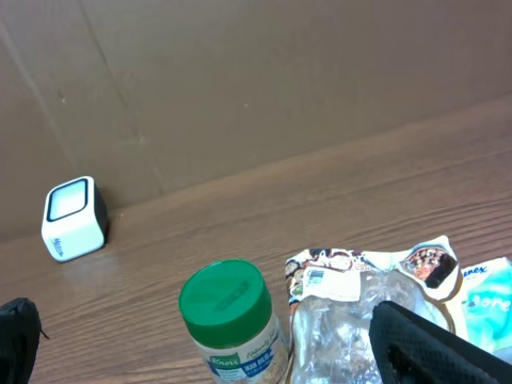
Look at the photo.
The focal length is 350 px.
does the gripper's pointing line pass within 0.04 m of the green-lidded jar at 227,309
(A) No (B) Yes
A
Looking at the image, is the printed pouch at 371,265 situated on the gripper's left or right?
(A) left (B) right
B
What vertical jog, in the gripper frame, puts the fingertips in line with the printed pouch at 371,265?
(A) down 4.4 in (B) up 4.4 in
A
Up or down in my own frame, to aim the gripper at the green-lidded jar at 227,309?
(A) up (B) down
B
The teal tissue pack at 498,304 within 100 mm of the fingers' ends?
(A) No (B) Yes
A
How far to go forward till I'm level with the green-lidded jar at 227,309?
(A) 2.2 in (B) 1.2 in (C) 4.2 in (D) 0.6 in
C
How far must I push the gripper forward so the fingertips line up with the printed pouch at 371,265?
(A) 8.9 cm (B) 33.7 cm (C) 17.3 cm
C
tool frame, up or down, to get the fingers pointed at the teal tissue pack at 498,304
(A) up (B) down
B
